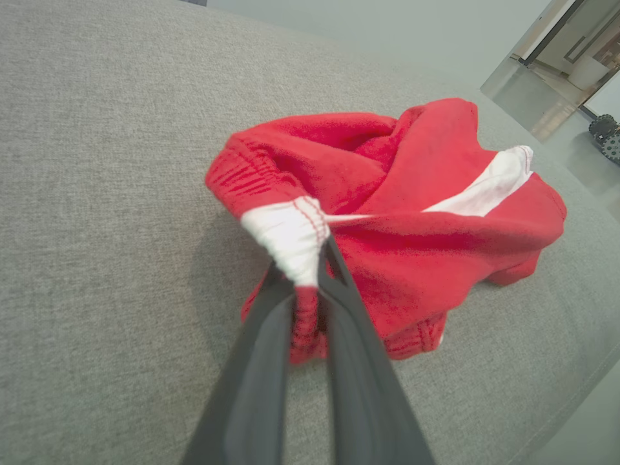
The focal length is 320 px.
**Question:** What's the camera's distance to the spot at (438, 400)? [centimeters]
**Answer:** The spot at (438, 400) sits about 15.5 cm away.

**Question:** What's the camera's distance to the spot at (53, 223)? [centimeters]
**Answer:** The spot at (53, 223) sits about 11.5 cm away.

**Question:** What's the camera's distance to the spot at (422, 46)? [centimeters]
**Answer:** The spot at (422, 46) sits about 82.0 cm away.

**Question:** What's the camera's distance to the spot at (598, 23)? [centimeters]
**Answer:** The spot at (598, 23) sits about 327.4 cm away.

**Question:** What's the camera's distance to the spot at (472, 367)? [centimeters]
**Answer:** The spot at (472, 367) sits about 17.6 cm away.

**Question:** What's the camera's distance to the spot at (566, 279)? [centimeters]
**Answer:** The spot at (566, 279) sits about 27.6 cm away.

